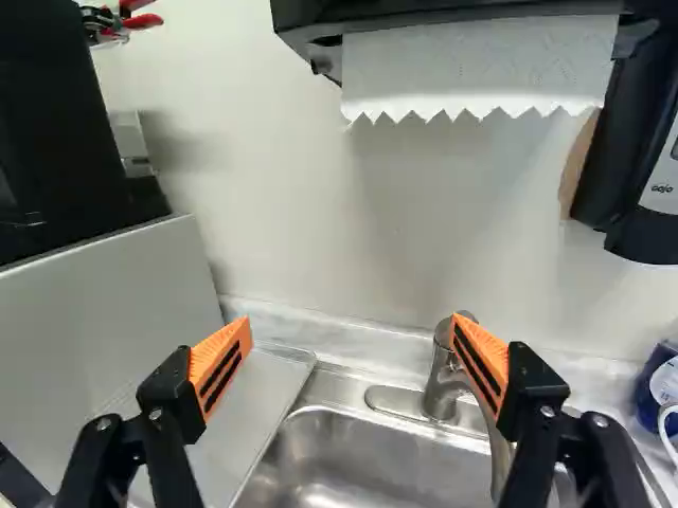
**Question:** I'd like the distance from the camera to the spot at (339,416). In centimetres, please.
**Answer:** I'd estimate 45.6 centimetres.

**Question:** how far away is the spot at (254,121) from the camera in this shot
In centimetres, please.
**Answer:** Close to 44.1 centimetres.

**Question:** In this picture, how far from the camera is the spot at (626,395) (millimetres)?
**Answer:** I'd say 417 millimetres.

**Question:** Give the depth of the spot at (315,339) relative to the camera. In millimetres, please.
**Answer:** About 571 millimetres.

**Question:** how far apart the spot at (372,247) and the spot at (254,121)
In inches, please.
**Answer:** About 12.0 inches.

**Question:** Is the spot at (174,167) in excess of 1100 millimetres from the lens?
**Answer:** No.

